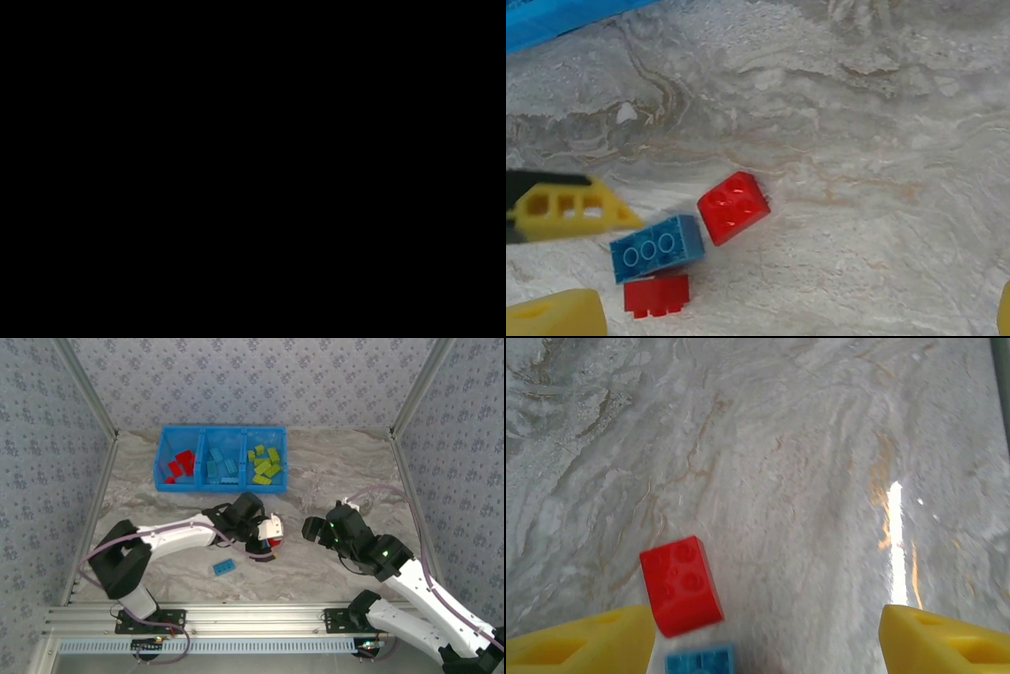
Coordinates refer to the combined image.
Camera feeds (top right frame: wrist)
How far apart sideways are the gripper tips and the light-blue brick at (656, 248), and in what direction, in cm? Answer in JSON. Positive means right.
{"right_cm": -9.8}
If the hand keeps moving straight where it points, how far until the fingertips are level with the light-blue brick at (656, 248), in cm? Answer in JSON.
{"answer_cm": 17.3}
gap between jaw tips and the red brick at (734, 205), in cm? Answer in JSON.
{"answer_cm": 20.3}
